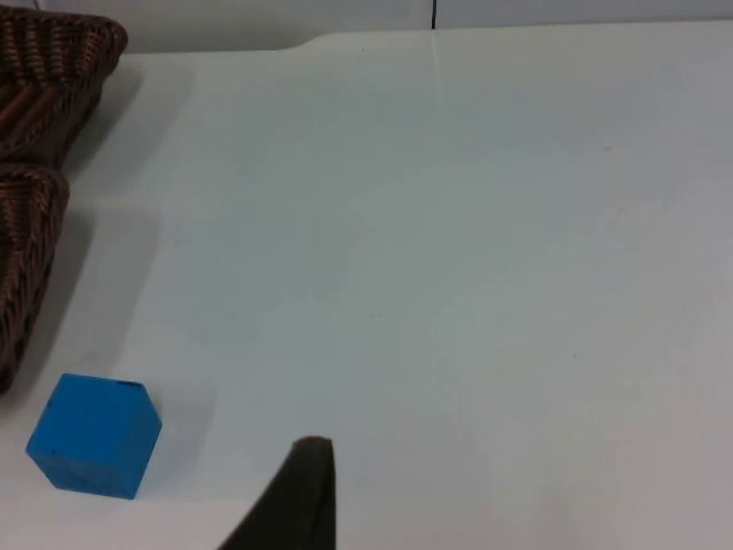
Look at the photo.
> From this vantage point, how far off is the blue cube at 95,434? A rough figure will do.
38 cm
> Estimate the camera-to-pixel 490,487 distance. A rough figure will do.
41 cm
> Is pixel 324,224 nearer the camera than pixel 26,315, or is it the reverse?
pixel 26,315
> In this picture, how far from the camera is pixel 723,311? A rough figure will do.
48 cm
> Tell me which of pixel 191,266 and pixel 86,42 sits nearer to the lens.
pixel 191,266
